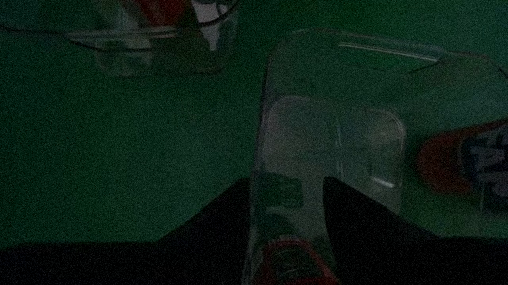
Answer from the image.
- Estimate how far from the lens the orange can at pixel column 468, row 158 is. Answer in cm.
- 20.9 cm.
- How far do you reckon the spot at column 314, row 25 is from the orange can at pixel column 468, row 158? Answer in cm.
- 19.8 cm.
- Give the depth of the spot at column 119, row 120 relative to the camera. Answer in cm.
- 27.0 cm.
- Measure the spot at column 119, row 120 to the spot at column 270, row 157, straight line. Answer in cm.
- 16.3 cm.
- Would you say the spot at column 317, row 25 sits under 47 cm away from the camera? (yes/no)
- Yes.
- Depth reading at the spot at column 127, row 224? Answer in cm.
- 26.0 cm.
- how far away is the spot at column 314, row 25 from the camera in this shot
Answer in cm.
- 28.9 cm.
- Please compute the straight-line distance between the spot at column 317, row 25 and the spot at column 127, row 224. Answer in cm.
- 29.4 cm.
